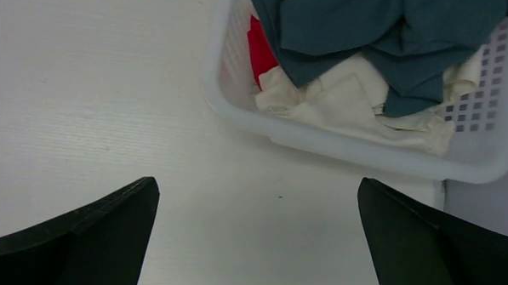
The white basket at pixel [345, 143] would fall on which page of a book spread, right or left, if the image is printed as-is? Right.
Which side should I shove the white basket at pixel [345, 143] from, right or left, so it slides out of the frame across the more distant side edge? Right.
